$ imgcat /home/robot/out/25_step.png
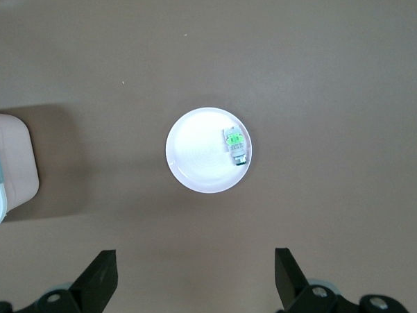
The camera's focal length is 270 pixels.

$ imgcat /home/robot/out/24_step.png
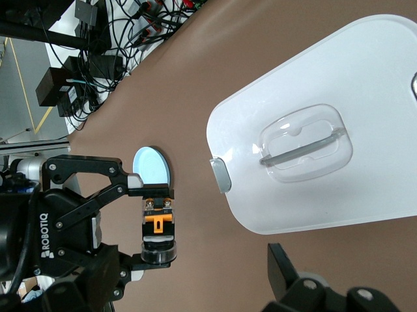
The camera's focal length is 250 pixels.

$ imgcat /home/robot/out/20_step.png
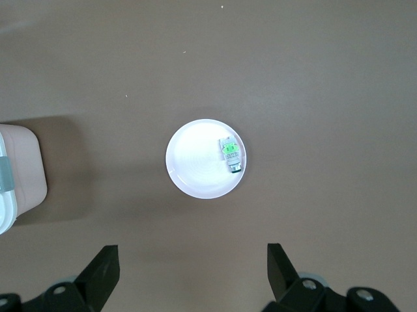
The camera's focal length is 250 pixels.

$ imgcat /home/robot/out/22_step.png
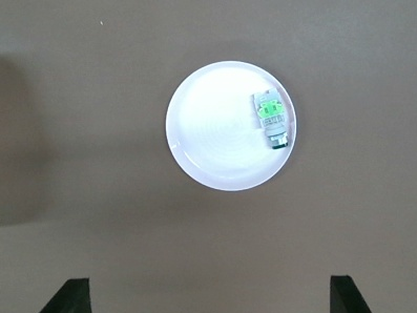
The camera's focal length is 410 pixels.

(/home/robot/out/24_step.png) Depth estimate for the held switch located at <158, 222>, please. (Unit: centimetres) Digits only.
24.6

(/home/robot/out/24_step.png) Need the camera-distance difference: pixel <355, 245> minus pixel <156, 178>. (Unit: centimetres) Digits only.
-33.0

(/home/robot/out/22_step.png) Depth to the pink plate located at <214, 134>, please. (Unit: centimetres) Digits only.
58.6

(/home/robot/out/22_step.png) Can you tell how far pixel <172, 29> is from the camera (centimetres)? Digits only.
57.1

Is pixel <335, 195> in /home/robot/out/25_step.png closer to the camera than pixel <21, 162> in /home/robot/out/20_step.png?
no

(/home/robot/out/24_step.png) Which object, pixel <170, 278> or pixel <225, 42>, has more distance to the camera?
pixel <170, 278>

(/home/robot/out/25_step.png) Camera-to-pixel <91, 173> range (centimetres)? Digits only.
61.3

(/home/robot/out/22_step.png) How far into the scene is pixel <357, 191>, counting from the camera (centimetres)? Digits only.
58.6

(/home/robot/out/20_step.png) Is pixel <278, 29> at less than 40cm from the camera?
no

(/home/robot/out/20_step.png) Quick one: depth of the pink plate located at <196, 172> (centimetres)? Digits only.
59.1

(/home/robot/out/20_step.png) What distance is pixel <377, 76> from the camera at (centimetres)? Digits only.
55.7

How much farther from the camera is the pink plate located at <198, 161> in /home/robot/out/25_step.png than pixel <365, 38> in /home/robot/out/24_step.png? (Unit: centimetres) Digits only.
30.1

